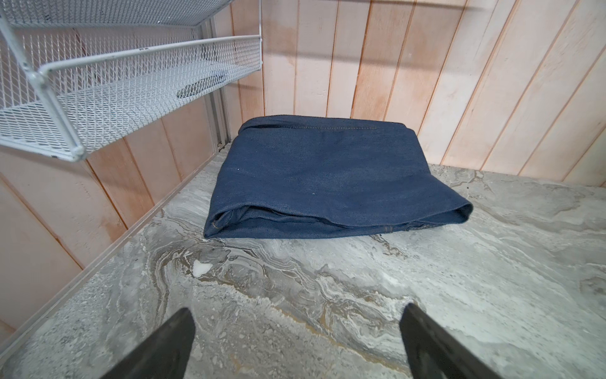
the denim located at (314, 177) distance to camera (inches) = 12.1
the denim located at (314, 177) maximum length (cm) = 30.0
